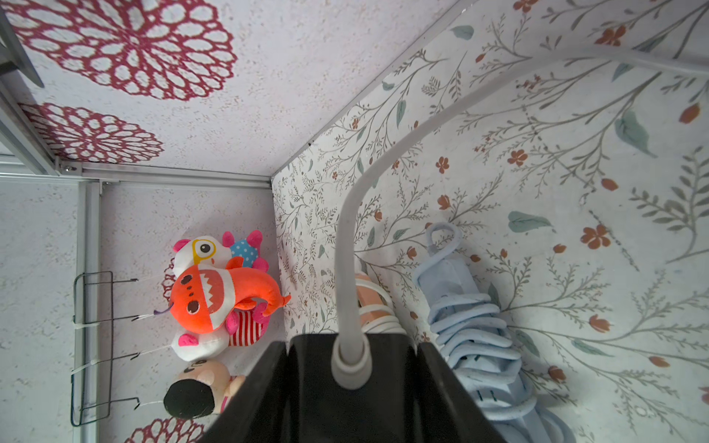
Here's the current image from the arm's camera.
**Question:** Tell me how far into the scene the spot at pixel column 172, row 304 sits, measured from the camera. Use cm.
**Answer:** 48.0 cm

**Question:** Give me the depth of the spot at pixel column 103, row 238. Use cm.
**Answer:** 52.0 cm

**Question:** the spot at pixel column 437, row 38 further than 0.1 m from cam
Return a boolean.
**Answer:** true

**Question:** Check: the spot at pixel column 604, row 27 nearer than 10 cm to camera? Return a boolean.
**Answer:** false

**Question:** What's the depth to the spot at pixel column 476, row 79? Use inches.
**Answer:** 10.0 in

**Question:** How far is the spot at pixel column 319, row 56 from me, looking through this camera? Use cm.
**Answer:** 34.9 cm

